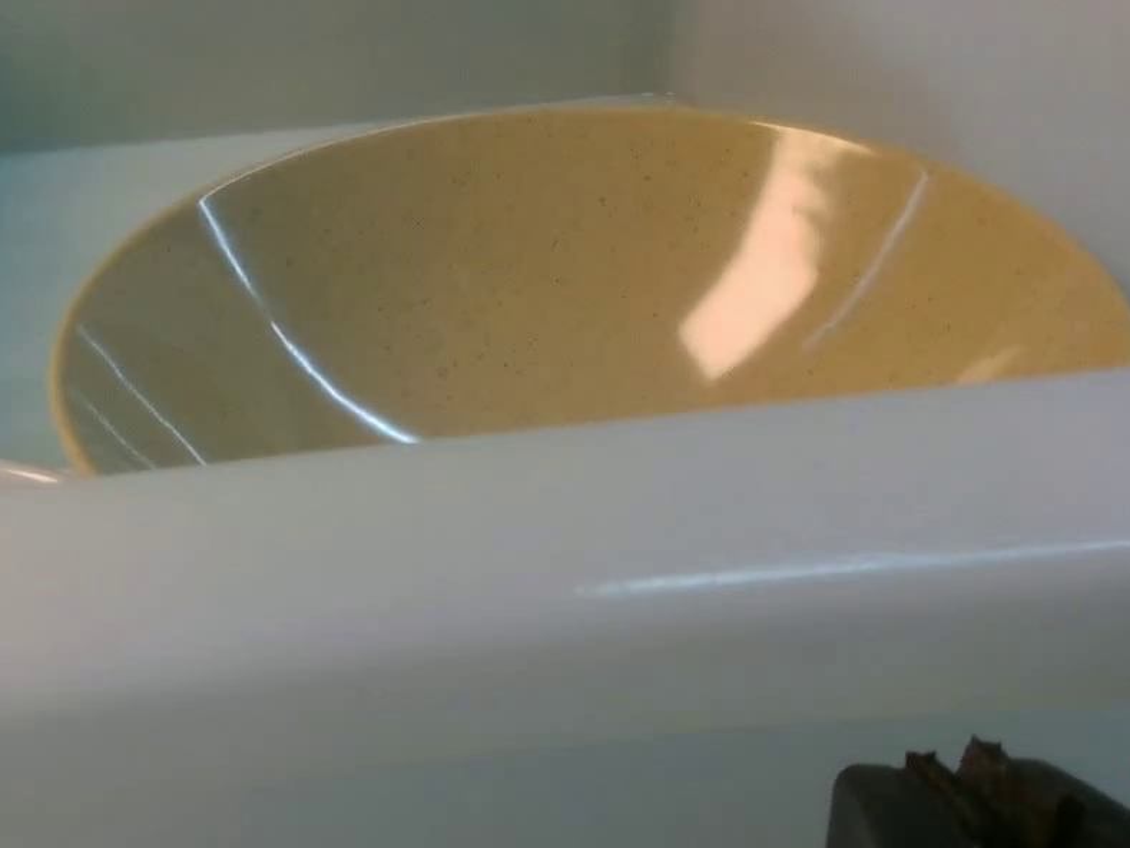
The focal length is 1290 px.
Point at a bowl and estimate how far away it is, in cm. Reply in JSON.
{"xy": [590, 272], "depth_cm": 37.2}
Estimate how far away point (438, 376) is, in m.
0.369
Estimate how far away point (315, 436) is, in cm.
35.2
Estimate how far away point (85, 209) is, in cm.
53.4
